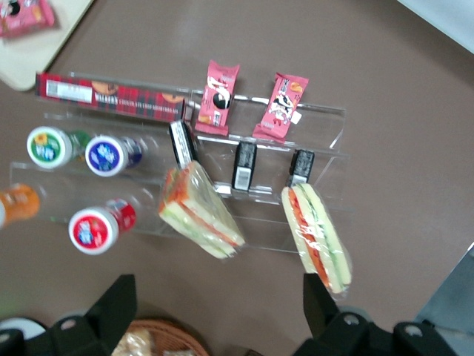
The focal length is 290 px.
Prompt: Which way does the sandwich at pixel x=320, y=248 travel if it's shoved outward, away from the photo's middle, right or left?
(a) left
(b) right
Response: (b)

Prompt: As the camera sees it, on which side, right or left, is the pink snack pack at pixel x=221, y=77 free to be touched without a sideways swipe also catching the sandwich?
(a) left
(b) right
Response: (a)

